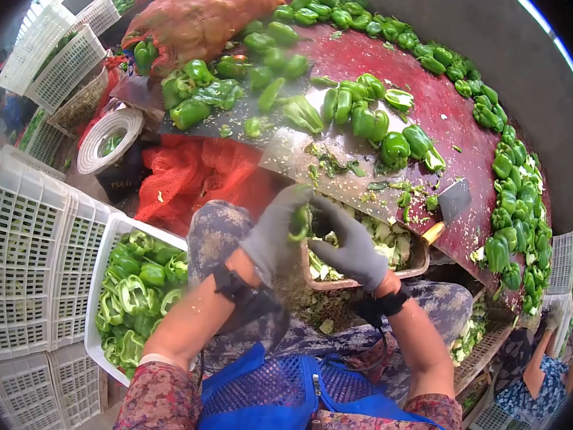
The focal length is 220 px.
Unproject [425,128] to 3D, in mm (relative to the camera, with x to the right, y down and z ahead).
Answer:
(446, -282, 563)

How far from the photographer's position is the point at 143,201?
0.64m

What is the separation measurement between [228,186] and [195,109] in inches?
9.65

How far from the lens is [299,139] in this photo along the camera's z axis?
0.54 meters

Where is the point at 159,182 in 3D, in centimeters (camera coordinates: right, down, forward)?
(-40.5, -11.0, 62.0)

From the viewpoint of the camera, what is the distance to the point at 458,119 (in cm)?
58.6

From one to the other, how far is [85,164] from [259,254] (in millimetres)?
758

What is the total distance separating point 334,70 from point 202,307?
0.75m

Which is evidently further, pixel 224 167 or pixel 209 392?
pixel 224 167

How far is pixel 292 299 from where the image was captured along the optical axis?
714 mm

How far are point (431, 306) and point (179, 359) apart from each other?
1.537 feet

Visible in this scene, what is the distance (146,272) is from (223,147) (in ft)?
1.38

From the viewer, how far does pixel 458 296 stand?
0.32m

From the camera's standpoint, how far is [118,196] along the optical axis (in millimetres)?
761

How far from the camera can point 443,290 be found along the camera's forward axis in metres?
0.36

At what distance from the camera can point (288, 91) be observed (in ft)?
1.91

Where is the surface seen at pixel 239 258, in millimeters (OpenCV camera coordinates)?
(-64, 59, 293)

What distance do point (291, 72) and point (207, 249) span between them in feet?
1.76

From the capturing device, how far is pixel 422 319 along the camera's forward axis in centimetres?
26.5
